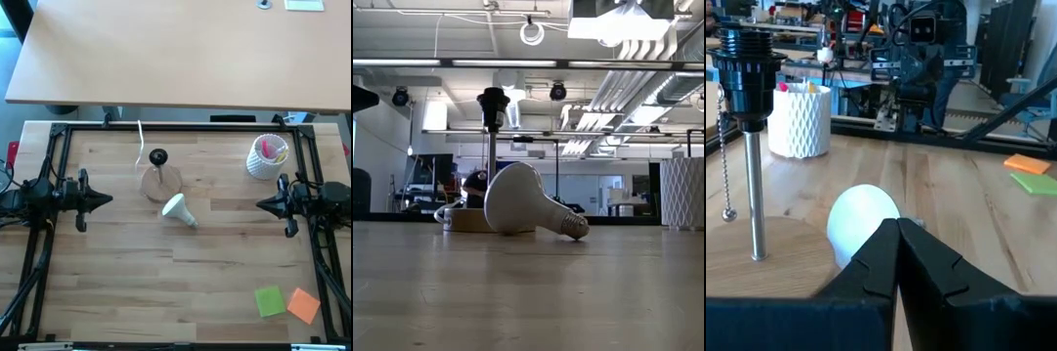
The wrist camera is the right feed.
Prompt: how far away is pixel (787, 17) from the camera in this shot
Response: approximately 503.3 centimetres

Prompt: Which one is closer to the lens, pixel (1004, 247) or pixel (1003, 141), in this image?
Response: pixel (1004, 247)

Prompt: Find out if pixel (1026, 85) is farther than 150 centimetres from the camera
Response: yes

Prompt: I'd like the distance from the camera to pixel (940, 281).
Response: approximately 6.4 centimetres

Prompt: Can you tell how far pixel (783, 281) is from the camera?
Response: approximately 26.5 centimetres

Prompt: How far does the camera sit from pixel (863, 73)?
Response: approximately 224.4 centimetres

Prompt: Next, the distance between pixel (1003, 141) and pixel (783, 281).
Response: approximately 63.5 centimetres

